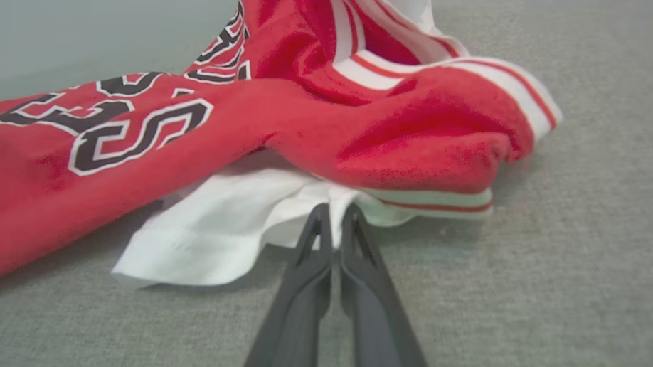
Tell me: the spot at pixel (33, 321) or the spot at pixel (443, 309), which is nearer the camera? -> The spot at pixel (443, 309).
Give me the depth of the spot at pixel (596, 168). -> Approx. 0.122 m.
Say the depth of the spot at pixel (333, 66). -> Approx. 0.171 m.
From where this photo was taken, how far away is the spot at pixel (43, 8)? -> Approx. 0.620 m.
depth from camera for the spot at pixel (417, 294) -> Approx. 0.106 m.
Find the depth of the spot at pixel (422, 90). -> Approx. 0.101 m.
Taking depth into account, what's the distance between the spot at pixel (417, 294) and the spot at pixel (33, 321)? -> Approx. 0.144 m.
